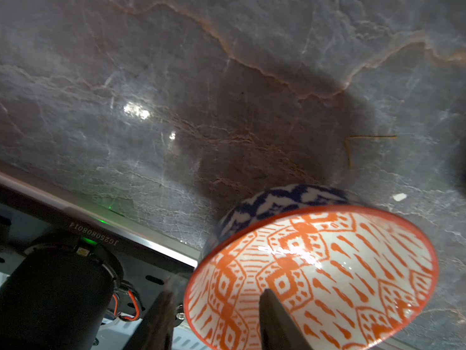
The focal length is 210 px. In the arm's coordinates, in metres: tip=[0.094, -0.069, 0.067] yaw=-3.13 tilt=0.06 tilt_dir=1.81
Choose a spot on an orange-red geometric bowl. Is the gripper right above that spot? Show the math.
Orange-red geometric bowl: pixel (312, 279)
Where the gripper would land: (215, 211)
Error right in the picture: about 0.067 m
Error up in the picture: about -0.037 m
Picture right, in the arm's axes = (cos(yaw), sin(yaw)) = (cos(-3.13), sin(-3.13)) = (-1.000, -0.012)
Picture up, in the arm's axes = (-sin(yaw), cos(yaw)) = (0.012, -1.000)
Move = error right * picture right + error up * picture up = 0.067 * (-1.000, -0.012) + (-0.037) * (0.012, -1.000) = (-0.067, 0.036) m
New position = tip + move = (0.094, -0.069) + (-0.067, 0.036) = (0.027, -0.033) m
Length of the move = sqrt((-0.067)^2 + 0.036^2) = 0.076 m
Lined up (within 0.02 m)? 0.076 >= 0.02, so no
